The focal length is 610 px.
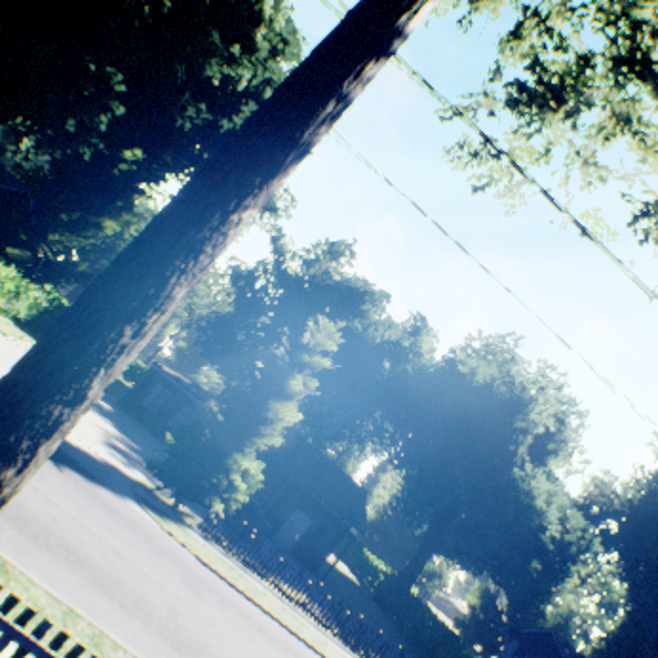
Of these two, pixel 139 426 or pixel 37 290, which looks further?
pixel 37 290

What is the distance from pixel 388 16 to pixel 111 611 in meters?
10.4

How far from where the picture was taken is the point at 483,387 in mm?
43448

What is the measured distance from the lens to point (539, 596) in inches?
2434

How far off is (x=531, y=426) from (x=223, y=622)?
30950mm

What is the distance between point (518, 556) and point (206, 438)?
2465 centimetres

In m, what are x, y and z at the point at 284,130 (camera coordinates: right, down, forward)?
(-0.31, -1.49, 4.80)

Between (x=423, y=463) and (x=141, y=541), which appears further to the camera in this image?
(x=423, y=463)

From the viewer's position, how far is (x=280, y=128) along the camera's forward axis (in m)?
4.80

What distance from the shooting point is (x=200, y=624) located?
13.4m

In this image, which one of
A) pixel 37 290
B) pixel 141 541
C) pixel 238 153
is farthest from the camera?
pixel 37 290

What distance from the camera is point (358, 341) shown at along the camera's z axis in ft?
182

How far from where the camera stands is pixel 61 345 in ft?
13.9

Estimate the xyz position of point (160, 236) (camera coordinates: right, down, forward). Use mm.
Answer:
(-1151, -628, 4499)

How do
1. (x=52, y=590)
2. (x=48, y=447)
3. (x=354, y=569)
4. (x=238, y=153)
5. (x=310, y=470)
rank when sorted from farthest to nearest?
(x=354, y=569) → (x=310, y=470) → (x=52, y=590) → (x=238, y=153) → (x=48, y=447)

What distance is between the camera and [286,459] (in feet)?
114

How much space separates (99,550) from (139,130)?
40.1 m

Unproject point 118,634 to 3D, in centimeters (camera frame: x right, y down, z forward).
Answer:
(-342, 510, 1026)

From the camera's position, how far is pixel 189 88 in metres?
45.6

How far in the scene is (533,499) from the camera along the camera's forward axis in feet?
118

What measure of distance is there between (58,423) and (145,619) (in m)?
8.94

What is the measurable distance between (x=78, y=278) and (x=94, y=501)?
34743 millimetres

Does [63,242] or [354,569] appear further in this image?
[354,569]
